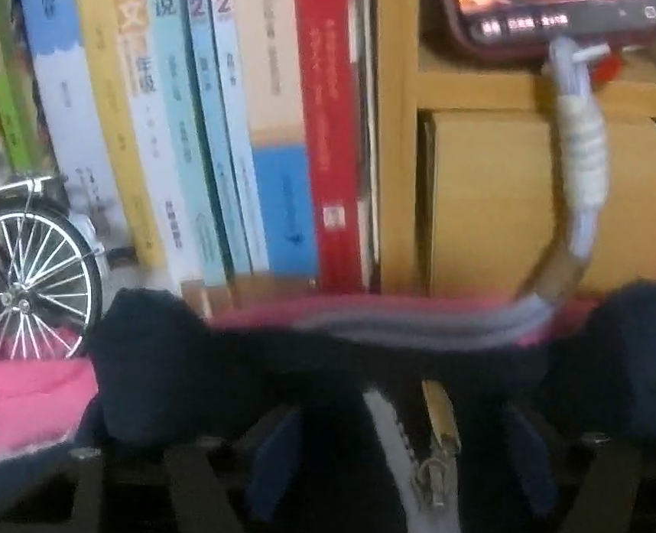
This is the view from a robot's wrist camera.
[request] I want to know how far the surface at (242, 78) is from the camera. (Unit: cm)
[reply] From where the picture was taken, the surface at (242, 78) is about 18.4 cm away.
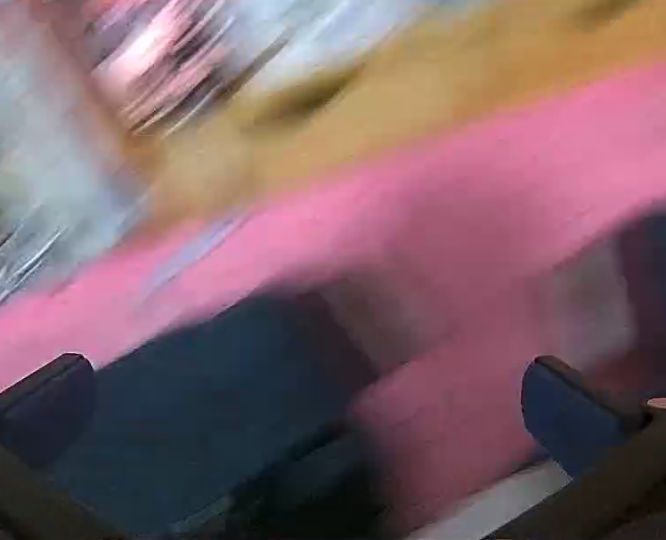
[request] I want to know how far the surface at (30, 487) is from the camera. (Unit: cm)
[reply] From where the picture was taken, the surface at (30, 487) is about 6.6 cm away.
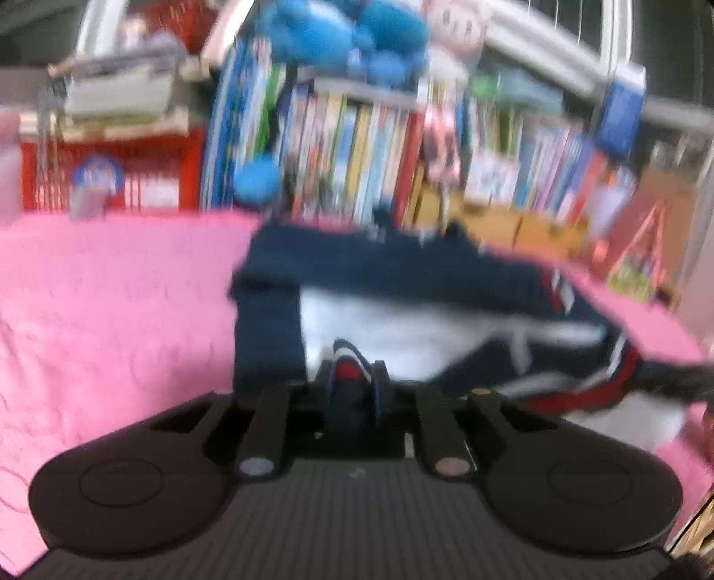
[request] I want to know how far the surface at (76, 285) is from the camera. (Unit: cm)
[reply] From where the picture was taken, the surface at (76, 285) is about 23.9 cm away.
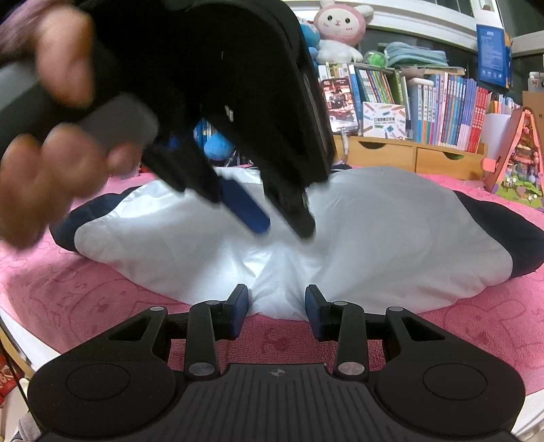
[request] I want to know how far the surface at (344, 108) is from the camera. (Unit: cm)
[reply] From where the picture was taken, the surface at (344, 108) is about 58.3 cm away.
